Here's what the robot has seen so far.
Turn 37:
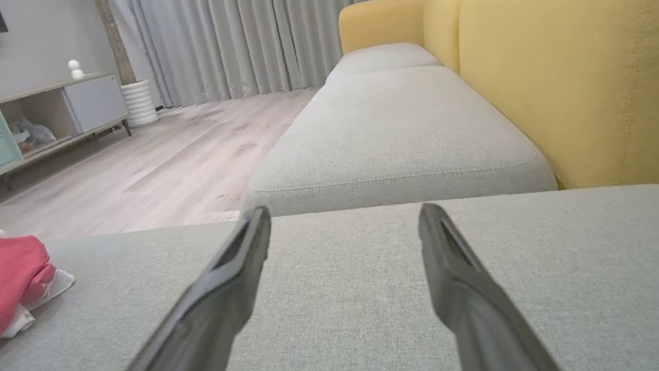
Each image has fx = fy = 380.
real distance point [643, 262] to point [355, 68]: 1.65 m
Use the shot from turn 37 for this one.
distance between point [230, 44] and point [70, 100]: 1.62 m
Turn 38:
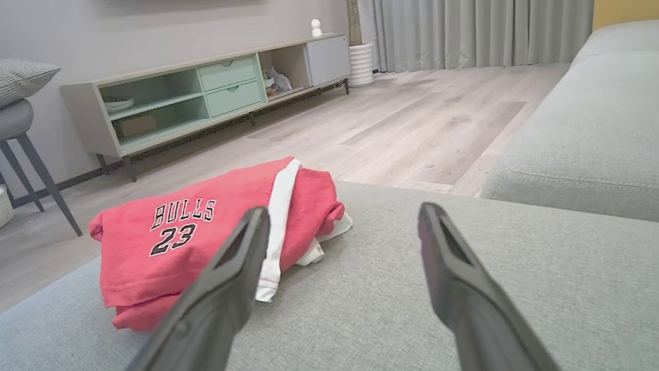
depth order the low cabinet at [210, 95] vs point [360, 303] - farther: the low cabinet at [210, 95]
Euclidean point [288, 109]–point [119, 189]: 1.48 m
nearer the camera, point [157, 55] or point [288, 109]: point [157, 55]
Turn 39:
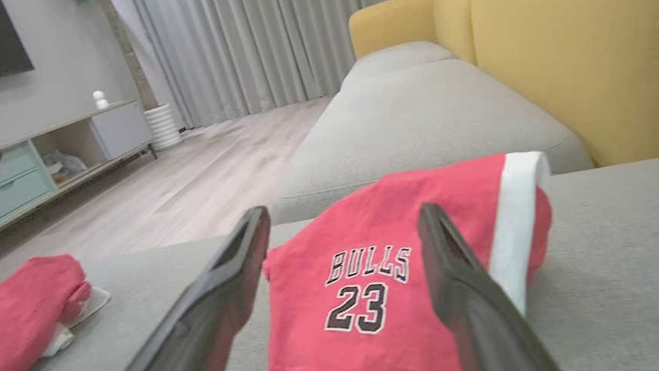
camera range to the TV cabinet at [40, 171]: 2.09 m
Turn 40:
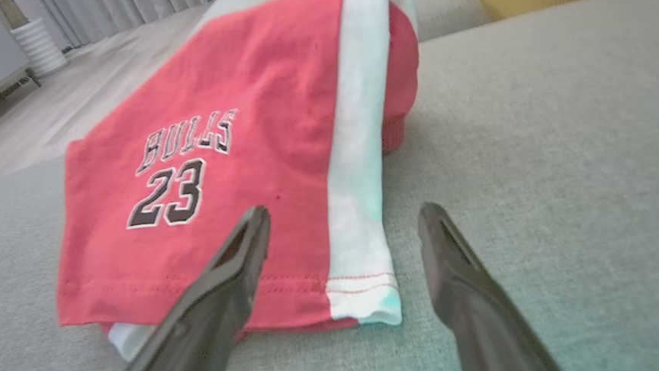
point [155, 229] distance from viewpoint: 0.16 m
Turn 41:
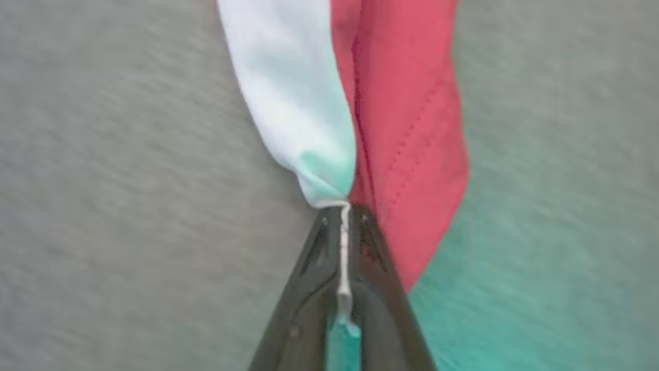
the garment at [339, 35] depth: 0.09 m
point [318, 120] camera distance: 0.09 m
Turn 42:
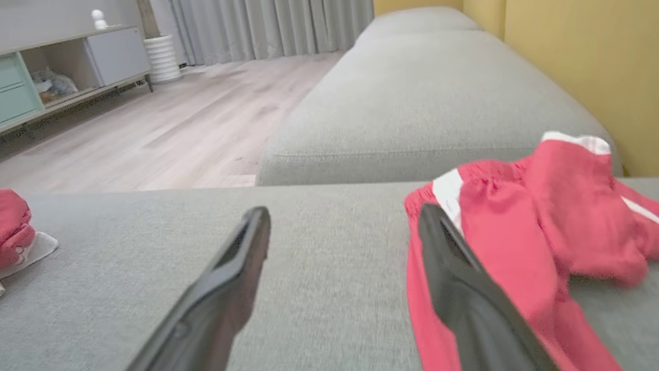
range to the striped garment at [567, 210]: 0.23 m
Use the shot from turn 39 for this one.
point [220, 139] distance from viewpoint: 3.10 m
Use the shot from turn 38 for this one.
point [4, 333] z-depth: 0.36 m
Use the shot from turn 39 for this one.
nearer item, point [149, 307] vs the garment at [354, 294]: the garment at [354, 294]
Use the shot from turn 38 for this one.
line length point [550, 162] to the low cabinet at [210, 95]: 1.95 m
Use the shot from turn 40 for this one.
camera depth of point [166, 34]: 2.68 m
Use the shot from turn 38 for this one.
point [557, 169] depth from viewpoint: 0.54 m
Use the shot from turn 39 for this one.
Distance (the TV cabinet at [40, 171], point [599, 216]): 2.56 m
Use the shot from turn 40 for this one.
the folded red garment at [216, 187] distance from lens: 0.16 m
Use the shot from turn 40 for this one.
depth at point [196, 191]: 0.16 m
